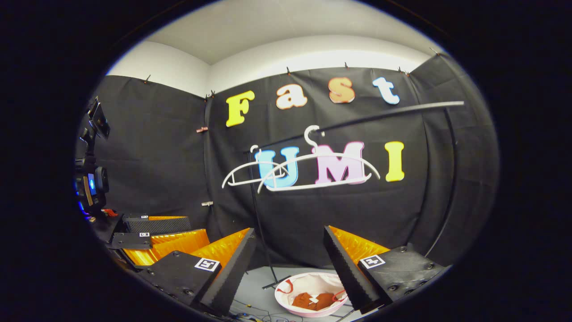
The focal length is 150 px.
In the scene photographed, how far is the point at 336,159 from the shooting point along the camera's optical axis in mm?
891

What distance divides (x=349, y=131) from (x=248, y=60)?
1.690 metres

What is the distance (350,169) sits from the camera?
2.833 feet

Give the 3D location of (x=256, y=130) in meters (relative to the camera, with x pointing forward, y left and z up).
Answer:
(1.011, 0.225, 0.285)

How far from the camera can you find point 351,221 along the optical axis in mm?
851

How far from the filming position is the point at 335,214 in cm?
88.4

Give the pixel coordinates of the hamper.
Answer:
[308,282]

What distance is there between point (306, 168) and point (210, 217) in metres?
0.919

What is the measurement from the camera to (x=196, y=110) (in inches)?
39.52

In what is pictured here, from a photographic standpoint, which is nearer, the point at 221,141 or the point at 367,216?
the point at 367,216

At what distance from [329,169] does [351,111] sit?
495 millimetres

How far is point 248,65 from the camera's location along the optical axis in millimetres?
1346

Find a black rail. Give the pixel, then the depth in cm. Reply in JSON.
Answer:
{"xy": [379, 116], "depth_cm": 24.3}

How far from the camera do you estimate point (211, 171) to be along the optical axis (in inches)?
42.25

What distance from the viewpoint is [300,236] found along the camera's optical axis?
0.952 m

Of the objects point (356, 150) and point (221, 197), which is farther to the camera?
point (221, 197)

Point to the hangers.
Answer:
[250, 174]

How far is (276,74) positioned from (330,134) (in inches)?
30.62

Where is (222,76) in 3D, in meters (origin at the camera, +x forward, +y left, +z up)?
(1.433, 0.870, 1.357)

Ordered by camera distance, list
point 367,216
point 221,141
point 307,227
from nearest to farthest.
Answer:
point 367,216, point 307,227, point 221,141
